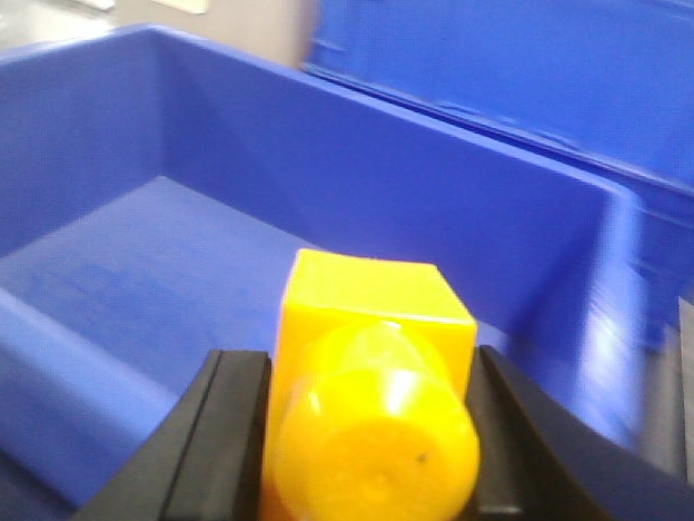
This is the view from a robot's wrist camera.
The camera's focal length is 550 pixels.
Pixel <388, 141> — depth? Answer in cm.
about 49 centimetres

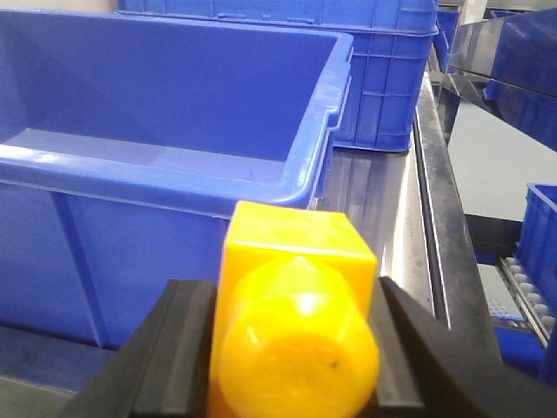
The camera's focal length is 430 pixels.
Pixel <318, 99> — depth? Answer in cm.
about 31 centimetres

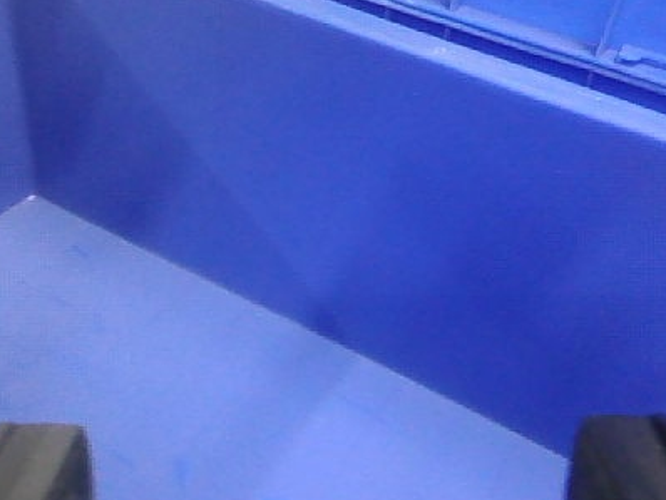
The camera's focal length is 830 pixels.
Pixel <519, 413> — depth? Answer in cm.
about 39 centimetres

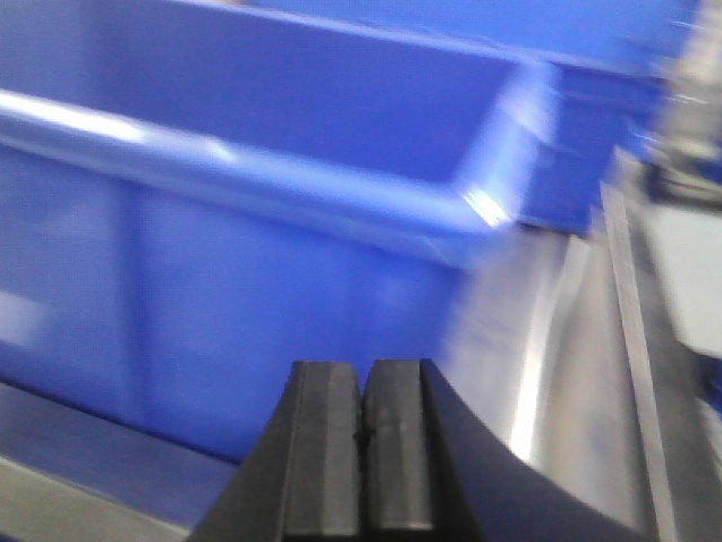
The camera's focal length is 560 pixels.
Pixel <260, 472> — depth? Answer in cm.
about 8 centimetres

